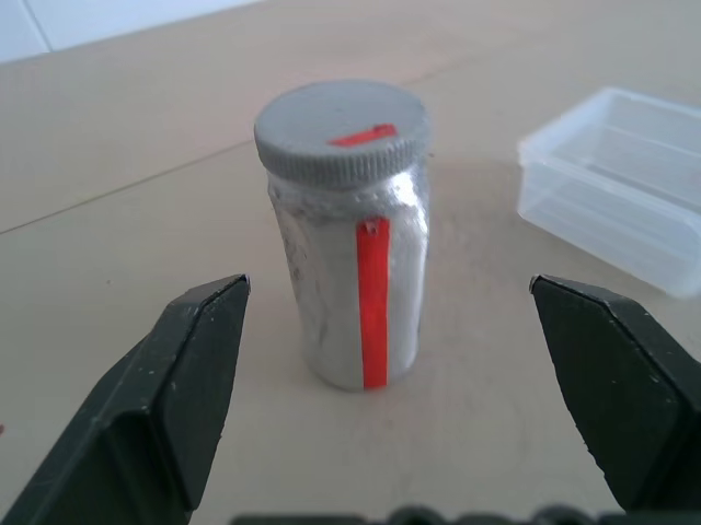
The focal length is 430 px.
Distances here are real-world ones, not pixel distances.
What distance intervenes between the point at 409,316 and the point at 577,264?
118 millimetres

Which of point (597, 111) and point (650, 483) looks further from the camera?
point (597, 111)

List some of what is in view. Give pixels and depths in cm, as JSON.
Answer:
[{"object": "grey lid", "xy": [342, 125], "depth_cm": 12.1}]

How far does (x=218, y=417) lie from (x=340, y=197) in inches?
2.54

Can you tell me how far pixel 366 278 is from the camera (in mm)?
138

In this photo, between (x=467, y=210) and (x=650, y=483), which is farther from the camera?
(x=467, y=210)

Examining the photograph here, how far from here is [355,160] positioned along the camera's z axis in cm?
11.2

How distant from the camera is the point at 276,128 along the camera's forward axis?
0.400 ft

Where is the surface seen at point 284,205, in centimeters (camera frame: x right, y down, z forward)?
(-1.9, -1.8, 12.8)

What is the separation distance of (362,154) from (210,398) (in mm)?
69

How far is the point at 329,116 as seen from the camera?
12.5cm

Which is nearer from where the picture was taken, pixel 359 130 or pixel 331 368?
pixel 359 130

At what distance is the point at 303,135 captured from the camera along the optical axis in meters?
0.12

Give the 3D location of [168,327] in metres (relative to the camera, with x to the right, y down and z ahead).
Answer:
(-0.030, 0.011, 0.072)

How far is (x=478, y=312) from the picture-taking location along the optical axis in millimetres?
206

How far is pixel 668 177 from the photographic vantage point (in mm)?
261

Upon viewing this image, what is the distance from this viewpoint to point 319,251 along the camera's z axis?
0.434ft

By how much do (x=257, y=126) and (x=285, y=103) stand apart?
0.01 metres
